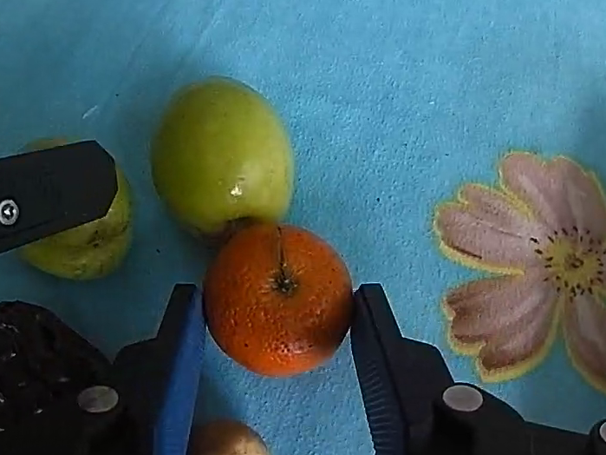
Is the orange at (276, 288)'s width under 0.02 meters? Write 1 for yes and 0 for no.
0
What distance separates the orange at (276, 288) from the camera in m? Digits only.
0.111
